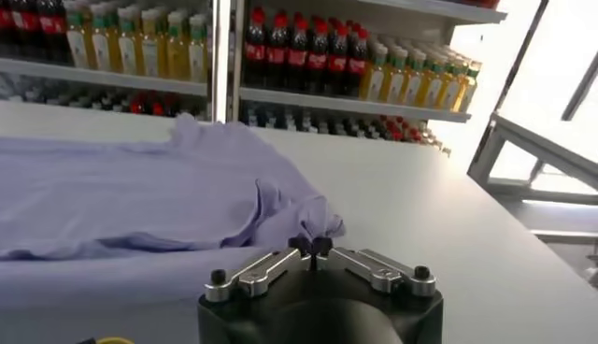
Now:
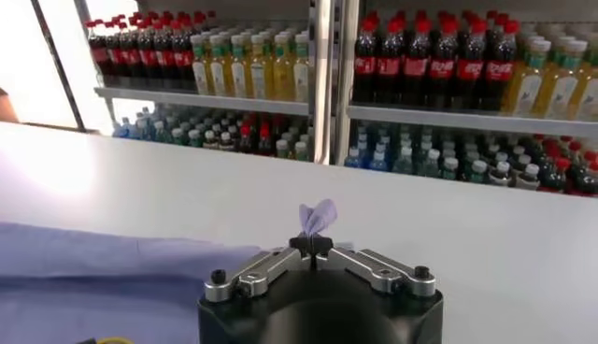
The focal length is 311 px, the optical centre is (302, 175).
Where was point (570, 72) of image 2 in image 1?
[399, 71]
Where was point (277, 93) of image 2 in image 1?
[170, 72]
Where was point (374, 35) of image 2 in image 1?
[262, 27]
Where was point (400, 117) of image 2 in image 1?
[285, 99]
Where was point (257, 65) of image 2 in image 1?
[149, 43]
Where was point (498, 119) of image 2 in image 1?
[357, 103]
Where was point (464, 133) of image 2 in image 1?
[334, 115]
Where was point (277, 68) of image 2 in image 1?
[171, 47]
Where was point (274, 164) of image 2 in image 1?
[200, 124]
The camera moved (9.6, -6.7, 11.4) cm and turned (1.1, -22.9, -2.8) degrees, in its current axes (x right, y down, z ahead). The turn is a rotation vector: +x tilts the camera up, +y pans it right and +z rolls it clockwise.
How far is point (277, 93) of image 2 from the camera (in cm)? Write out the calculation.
Match in image 1: (170, 72)
Lens distortion: small
With the camera's turn undone = (170, 72) rotated by (-1.1, 22.9, 2.8) degrees = (306, 83)
Shift in x = 306 - 277 = 29 px
Pixels from centre = 306 - 302 = 4 px
Depth = (focal length · move right - pixels from centre · move ahead) / shift = (311 · 9.6 - 4 · 11.4) / 29 = (2985.6 - 45.6) / 29 = 2940 / 29 = 101.4 cm
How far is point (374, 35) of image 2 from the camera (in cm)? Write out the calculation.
Match in image 1: (262, 27)
Lens distortion: small
With the camera's turn undone = (262, 27) rotated by (-1.1, 22.9, 2.8) degrees = (396, 31)
Shift in x = 396 - 374 = 22 px
Pixels from centre = 396 - 302 = 94 px
Depth = (focal length · move right - pixels from centre · move ahead) / shift = (311 · 9.6 - 94 · 11.4) / 22 = (2985.6 - 1071.6) / 22 = 1914 / 22 = 87.0 cm
